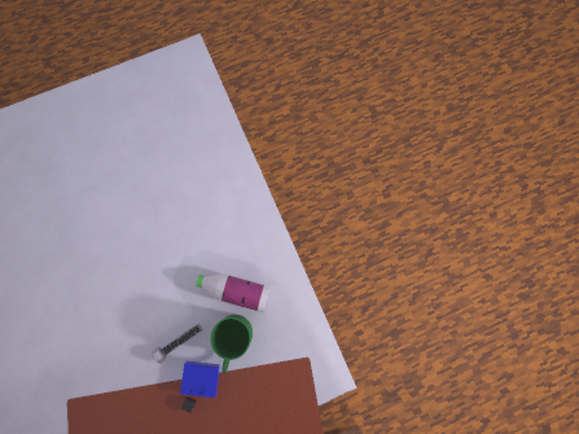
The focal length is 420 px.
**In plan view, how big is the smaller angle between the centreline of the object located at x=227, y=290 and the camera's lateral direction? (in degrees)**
Roughly 15 degrees

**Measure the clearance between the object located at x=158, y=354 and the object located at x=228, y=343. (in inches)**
Roughly 1.3 in

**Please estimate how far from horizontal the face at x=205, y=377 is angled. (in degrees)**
Roughly 1 degree

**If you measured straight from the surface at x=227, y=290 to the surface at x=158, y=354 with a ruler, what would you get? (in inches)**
Roughly 8.7 in

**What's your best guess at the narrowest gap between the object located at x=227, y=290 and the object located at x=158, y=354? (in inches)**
Roughly 2.8 in

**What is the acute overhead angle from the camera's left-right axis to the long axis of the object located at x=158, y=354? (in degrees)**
Roughly 35 degrees

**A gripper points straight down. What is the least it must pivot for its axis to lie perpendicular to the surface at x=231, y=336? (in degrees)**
Roughly 0 degrees

